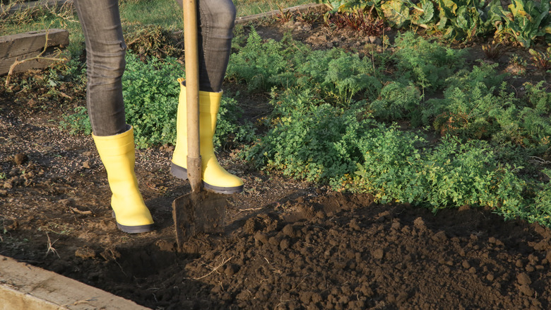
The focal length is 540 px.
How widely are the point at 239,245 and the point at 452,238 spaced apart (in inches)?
43.9

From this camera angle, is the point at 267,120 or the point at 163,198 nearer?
the point at 163,198

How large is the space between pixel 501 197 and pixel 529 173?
2.64ft

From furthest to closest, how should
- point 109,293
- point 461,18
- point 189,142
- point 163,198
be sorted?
point 461,18
point 163,198
point 189,142
point 109,293

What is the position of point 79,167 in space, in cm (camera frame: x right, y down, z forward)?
(-140, 9, 389)

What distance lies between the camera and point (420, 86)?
5.33 meters

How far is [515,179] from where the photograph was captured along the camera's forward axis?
3379 millimetres

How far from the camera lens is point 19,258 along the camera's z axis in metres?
2.68

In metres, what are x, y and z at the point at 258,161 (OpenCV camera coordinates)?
(-0.12, 0.05, 3.99)

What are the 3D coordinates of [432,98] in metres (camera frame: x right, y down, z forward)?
(1.51, -0.55, 5.24)

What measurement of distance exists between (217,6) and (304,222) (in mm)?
1256

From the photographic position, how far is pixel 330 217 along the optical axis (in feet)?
10.4

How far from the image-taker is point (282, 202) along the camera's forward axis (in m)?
3.50

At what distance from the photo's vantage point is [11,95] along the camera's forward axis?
5.09 metres

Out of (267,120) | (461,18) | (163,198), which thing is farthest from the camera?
(461,18)

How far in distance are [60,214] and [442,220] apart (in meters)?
2.26

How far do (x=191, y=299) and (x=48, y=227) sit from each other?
42.9 inches

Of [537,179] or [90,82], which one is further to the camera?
[537,179]

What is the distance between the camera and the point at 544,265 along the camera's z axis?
2.70m

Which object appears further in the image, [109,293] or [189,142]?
[189,142]

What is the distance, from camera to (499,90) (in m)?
5.02

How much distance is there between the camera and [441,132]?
4.51 meters

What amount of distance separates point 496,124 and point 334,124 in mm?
1430
